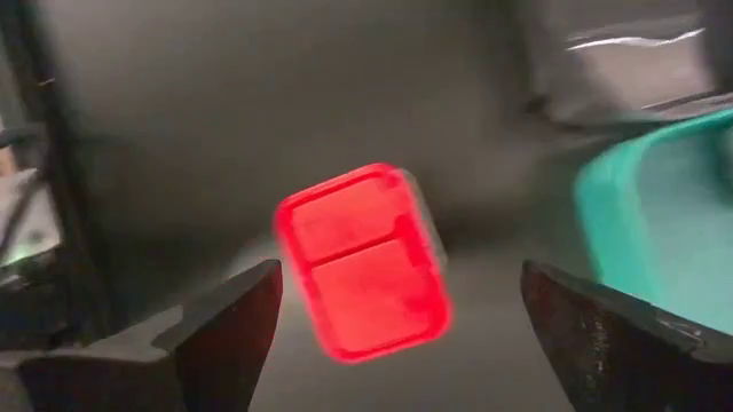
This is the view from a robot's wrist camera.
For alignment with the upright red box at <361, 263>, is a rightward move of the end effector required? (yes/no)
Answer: no
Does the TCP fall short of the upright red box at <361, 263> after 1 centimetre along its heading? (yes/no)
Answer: yes
